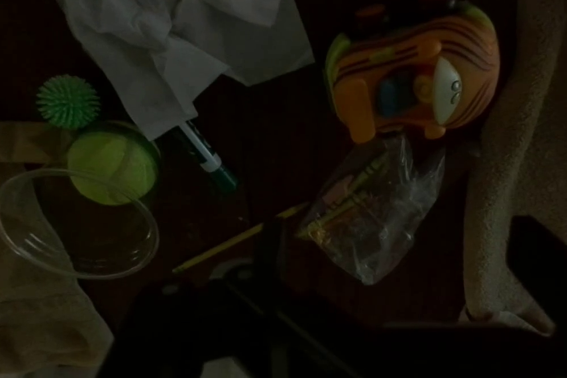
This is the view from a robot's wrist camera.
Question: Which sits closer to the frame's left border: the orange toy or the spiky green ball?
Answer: the spiky green ball

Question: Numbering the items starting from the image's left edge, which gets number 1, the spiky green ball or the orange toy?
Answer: the spiky green ball

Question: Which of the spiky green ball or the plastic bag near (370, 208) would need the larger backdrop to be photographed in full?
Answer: the plastic bag

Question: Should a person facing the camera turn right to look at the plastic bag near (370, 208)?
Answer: no

